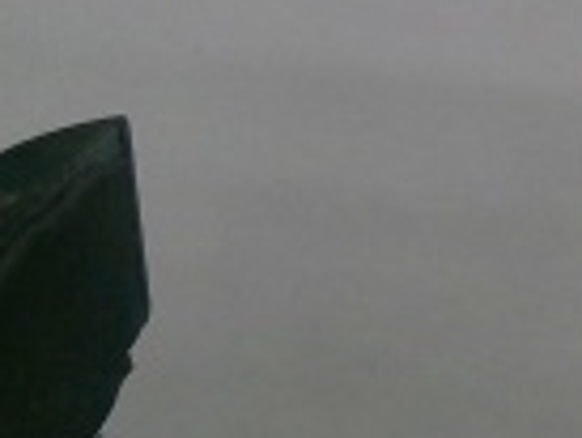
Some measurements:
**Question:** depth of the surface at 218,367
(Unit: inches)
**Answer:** roughly 5 inches

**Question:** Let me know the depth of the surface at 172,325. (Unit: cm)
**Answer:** roughly 14 centimeters

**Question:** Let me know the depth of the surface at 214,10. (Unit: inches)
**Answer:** roughly 7 inches

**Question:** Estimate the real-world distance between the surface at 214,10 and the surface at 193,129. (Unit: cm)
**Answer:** roughly 3 centimeters

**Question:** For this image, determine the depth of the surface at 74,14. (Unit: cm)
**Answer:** roughly 18 centimeters

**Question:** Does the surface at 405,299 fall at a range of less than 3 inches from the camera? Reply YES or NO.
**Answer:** NO

